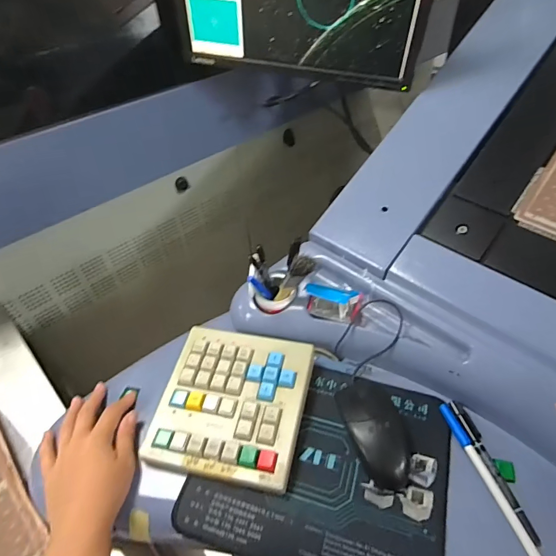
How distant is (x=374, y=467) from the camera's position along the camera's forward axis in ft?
1.318

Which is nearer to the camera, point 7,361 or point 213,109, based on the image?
point 7,361

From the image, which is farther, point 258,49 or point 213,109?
point 213,109

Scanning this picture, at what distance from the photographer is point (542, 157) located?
1.676ft

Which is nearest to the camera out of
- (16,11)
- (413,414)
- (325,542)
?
(325,542)

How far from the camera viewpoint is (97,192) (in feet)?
2.502

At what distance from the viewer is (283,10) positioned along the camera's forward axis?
573mm

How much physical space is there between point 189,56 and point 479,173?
1.634 ft

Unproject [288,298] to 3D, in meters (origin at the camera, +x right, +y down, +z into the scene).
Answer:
(0.015, 0.026, 0.519)

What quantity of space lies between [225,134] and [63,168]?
1.023 feet

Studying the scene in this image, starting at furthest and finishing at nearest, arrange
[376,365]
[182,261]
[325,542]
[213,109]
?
[182,261], [213,109], [376,365], [325,542]

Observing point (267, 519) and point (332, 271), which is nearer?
point (267, 519)

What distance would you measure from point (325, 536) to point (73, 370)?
2.557 feet

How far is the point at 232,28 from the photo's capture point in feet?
2.006

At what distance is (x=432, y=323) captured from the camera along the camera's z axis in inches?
17.95

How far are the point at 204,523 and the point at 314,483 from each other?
0.114 m

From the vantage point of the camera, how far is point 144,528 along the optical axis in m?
0.418

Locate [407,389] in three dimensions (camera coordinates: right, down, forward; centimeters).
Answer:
(15.6, 13.3, 47.0)

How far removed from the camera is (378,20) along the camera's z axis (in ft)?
1.808

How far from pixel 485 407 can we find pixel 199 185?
75.9 centimetres

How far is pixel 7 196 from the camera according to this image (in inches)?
25.69

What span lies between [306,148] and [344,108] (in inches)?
12.17

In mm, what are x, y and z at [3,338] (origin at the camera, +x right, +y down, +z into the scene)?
(-474, 105, 718)
